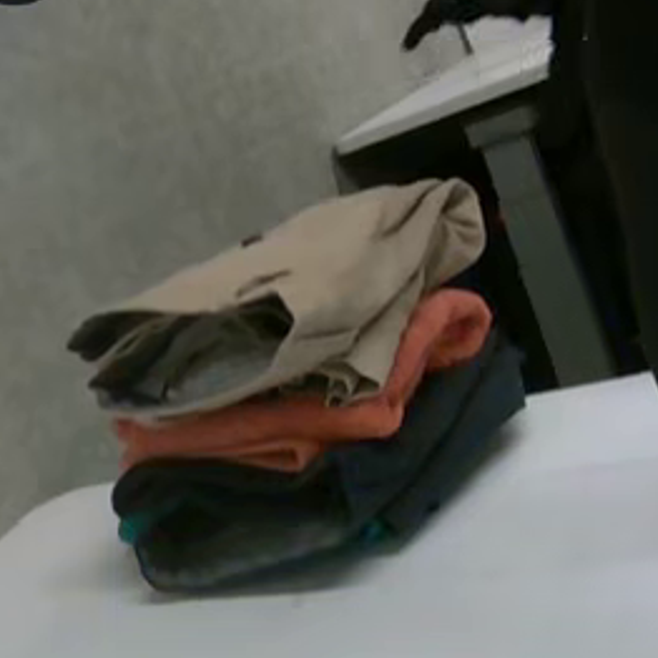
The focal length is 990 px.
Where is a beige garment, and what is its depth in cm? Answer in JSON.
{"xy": [340, 295], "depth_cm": 52.8}
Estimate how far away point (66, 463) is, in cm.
101.0
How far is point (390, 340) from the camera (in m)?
0.563
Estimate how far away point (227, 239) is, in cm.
137.9
